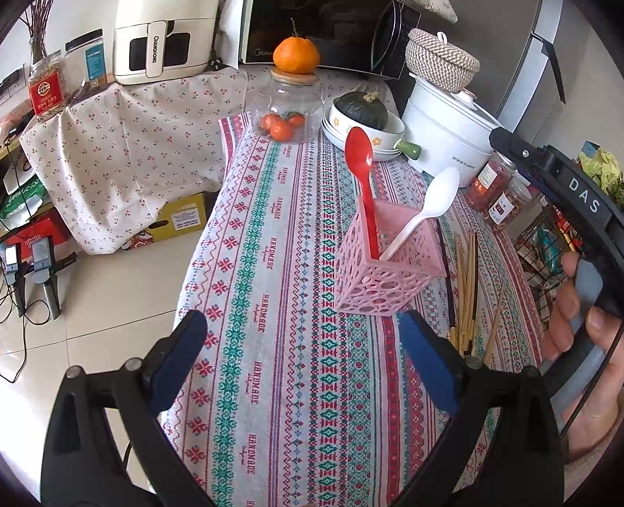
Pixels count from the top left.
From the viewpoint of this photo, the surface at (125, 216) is 0.42m away.
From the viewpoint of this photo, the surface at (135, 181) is 0.44m away.
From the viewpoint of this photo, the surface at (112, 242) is 0.44m away.
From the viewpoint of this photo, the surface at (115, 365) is 0.38m away.
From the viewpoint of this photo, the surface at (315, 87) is 0.36m away.
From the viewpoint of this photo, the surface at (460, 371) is 0.07m away.
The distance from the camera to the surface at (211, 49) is 0.36m.
